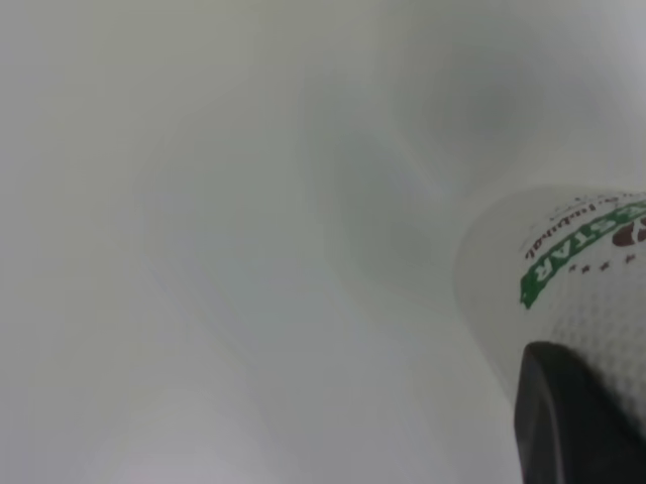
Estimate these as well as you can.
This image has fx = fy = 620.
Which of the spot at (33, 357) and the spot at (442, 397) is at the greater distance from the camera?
spot at (33, 357)

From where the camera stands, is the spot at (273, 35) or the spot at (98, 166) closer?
spot at (273, 35)

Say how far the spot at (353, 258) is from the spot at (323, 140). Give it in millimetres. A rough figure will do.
66

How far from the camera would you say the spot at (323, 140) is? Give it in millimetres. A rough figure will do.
330

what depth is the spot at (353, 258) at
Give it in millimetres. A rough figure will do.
339

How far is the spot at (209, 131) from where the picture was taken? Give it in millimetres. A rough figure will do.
351

